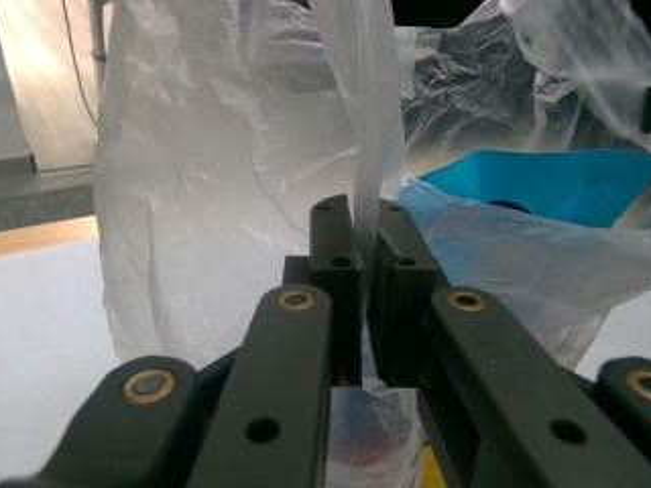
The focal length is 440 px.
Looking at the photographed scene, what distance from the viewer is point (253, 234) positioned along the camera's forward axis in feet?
0.560

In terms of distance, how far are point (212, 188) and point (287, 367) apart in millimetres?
125

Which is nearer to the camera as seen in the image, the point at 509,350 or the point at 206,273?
the point at 509,350

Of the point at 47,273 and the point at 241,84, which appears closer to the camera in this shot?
the point at 241,84

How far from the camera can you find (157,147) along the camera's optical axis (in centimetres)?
17.2

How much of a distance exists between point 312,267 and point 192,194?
0.105 m

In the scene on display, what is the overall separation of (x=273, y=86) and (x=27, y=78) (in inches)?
99.03

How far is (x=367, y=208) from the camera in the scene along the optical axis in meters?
0.099

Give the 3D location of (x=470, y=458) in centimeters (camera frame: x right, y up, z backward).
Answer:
(2.2, -3.2, -6.6)

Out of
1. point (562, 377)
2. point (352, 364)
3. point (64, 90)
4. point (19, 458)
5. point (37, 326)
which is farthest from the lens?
point (64, 90)

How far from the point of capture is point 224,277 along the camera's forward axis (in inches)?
6.87

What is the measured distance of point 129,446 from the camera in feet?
0.163

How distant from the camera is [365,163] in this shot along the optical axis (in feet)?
0.318

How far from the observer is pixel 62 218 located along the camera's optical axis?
1.423 m

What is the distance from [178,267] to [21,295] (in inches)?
11.62

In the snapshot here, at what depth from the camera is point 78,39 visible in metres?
2.106

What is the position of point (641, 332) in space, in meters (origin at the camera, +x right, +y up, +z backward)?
(0.373, -0.105, -0.517)
